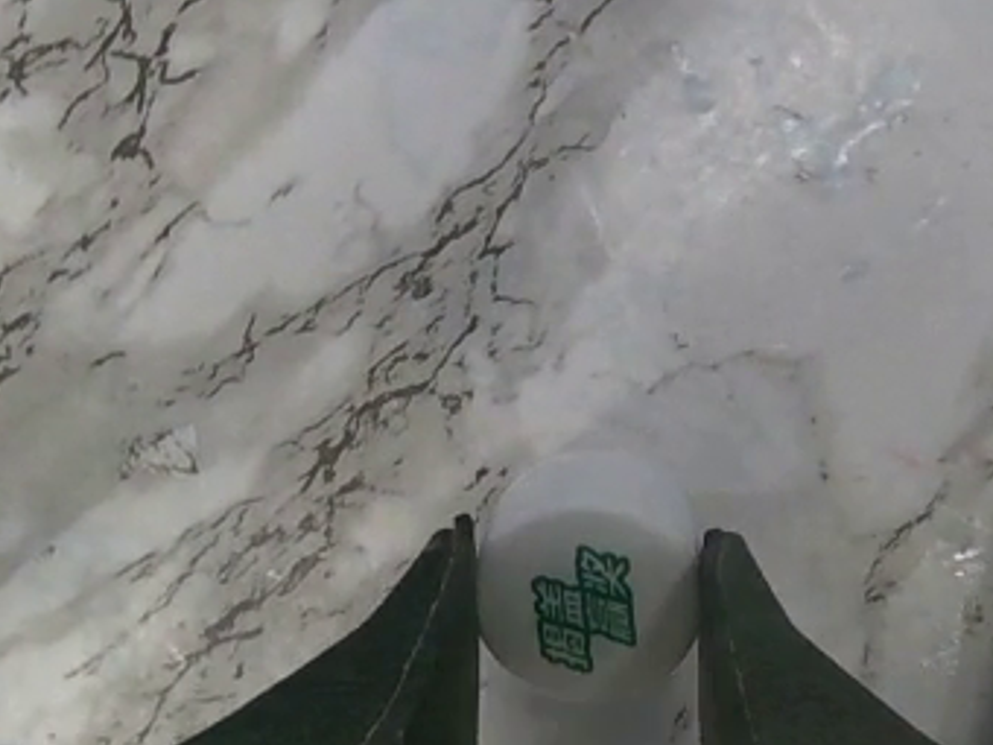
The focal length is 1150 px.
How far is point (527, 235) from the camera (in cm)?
16.1
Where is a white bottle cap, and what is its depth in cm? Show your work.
Pixel: (591, 539)
Edge pixels: (588, 451), (588, 699)
Span in the image = 699 - 451 = 248 px
Real span ≈ 3.2 cm
Distance = focal length * real span / span in the image = 1150 * 3.2 / 248 = 14.8 cm
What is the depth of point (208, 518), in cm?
16.0
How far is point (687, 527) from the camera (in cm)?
15.1
